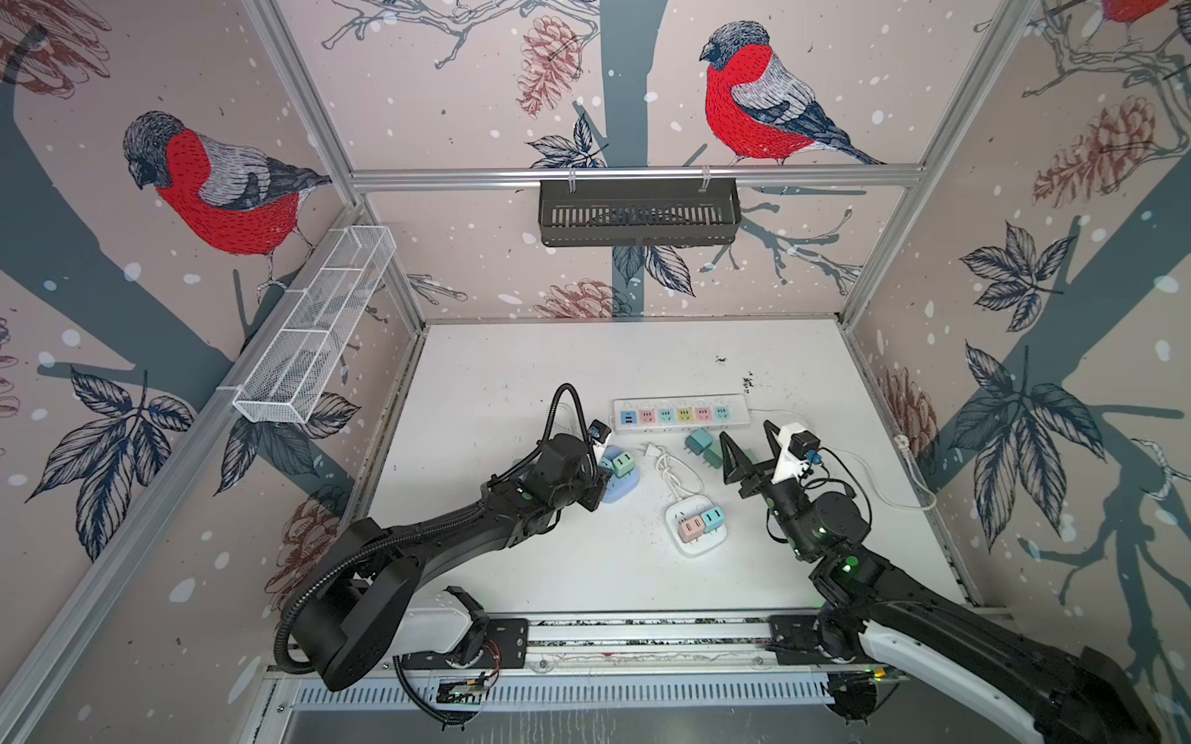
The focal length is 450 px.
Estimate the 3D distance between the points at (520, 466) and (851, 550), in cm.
46.0
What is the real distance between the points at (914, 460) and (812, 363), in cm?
30.7
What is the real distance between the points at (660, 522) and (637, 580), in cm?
11.4
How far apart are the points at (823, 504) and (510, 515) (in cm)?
40.6
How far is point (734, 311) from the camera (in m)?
1.27
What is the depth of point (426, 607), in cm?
56.2
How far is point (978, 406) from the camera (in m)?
0.81
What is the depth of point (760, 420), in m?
1.03
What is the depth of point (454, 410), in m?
1.05
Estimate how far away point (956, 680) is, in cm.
53.5
